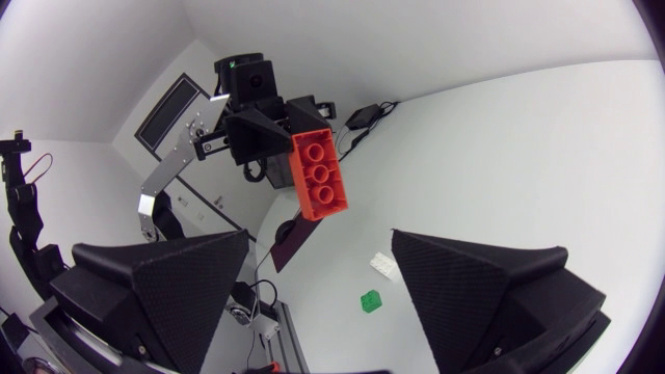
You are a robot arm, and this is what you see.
the red brick width, estimated: 36 mm.
the red brick tip-to-tip length: 65 mm.
